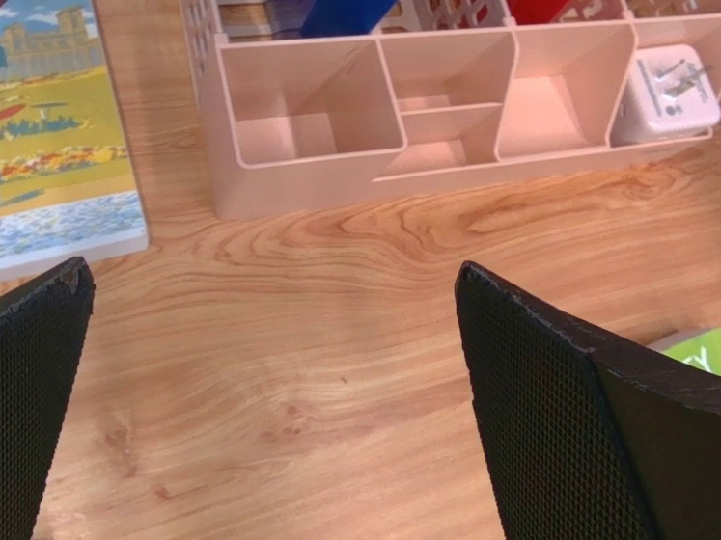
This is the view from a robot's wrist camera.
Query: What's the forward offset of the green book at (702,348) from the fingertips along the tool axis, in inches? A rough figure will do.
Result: 3 in
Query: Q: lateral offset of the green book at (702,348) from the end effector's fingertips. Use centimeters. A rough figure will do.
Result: right by 25 cm
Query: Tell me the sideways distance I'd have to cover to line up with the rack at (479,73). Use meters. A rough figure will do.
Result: right by 0.12 m
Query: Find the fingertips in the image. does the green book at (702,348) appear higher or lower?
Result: lower
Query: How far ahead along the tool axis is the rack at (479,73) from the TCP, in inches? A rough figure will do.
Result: 8 in
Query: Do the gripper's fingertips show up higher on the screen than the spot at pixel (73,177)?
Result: no
